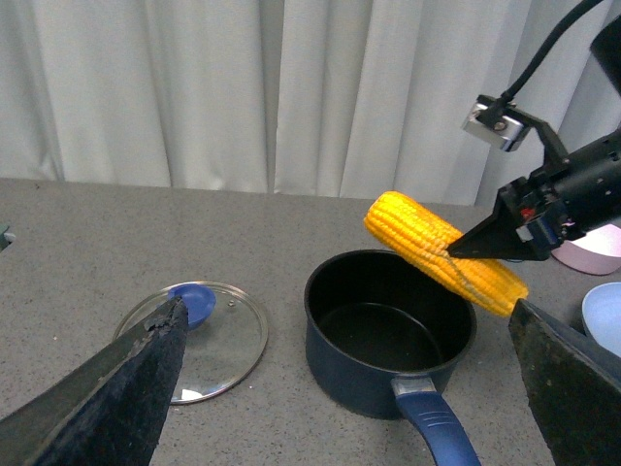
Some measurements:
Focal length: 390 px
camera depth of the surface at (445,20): 57.3 cm
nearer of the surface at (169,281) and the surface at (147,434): The surface at (147,434)
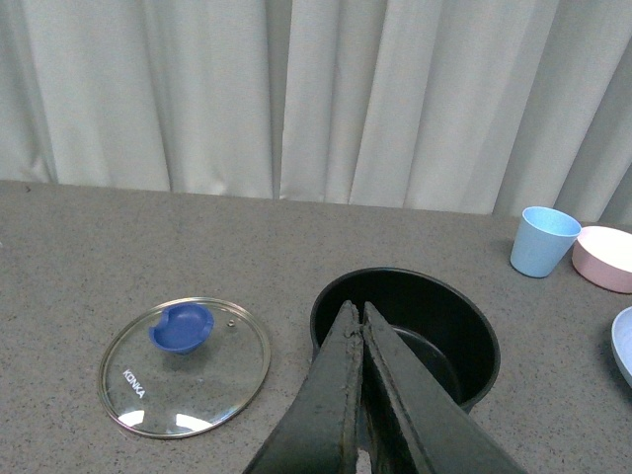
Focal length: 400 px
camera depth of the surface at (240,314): 46.1 cm
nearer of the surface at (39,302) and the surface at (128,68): The surface at (39,302)
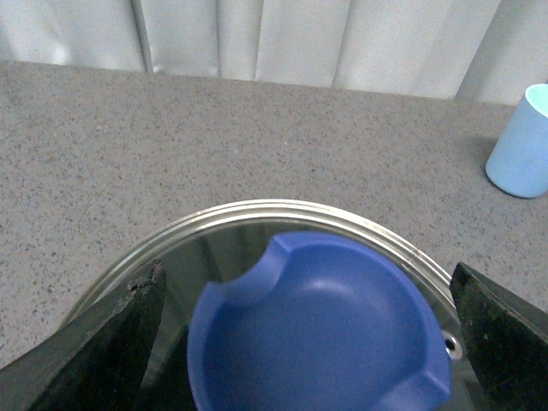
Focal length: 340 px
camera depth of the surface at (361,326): 8.6 cm
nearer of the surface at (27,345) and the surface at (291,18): The surface at (27,345)
